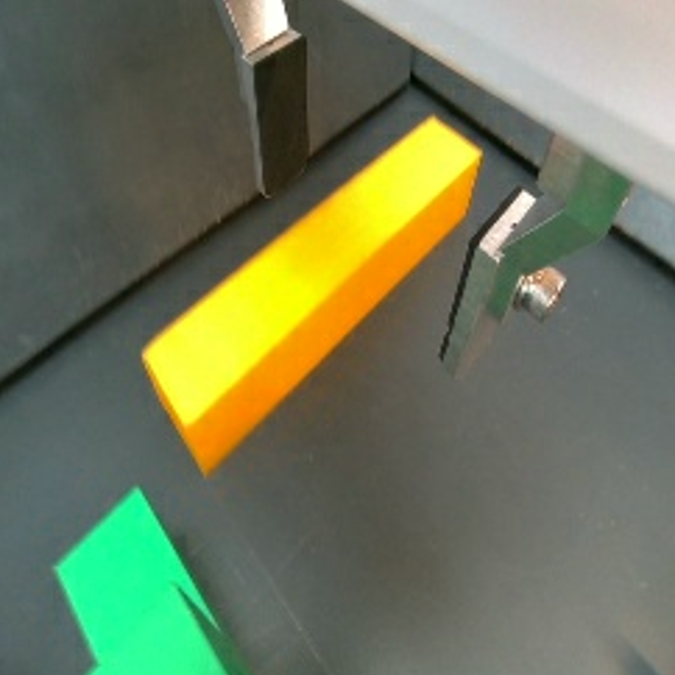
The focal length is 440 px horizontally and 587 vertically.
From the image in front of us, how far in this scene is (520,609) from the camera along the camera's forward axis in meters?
0.180

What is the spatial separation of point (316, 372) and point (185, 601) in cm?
14.5

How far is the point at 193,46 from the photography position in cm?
22.6

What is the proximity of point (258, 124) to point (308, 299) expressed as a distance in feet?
0.211

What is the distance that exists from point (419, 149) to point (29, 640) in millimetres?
255

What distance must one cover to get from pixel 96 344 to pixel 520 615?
0.741 feet

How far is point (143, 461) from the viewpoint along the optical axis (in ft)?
0.664

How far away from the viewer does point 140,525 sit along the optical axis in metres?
0.145

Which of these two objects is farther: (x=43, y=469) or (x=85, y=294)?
(x=85, y=294)

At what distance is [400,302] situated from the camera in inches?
9.85

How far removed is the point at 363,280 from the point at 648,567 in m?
0.160

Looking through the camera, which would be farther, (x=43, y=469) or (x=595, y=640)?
(x=43, y=469)

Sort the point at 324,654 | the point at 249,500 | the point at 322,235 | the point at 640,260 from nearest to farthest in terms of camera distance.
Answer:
the point at 324,654, the point at 249,500, the point at 322,235, the point at 640,260

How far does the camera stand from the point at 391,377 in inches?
8.96

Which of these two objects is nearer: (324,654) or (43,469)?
(324,654)

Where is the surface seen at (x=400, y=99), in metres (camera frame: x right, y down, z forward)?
(0.049, -0.140, 0.341)

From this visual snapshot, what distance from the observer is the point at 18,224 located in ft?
0.651

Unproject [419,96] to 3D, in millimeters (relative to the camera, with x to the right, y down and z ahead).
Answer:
(65, -143, 343)

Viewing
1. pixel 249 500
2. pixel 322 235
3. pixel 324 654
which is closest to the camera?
pixel 324 654

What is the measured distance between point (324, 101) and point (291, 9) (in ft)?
0.173

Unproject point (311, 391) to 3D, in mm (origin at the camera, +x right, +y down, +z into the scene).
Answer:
(-13, 21, 222)

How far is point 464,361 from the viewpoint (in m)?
0.142

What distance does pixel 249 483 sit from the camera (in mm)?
200
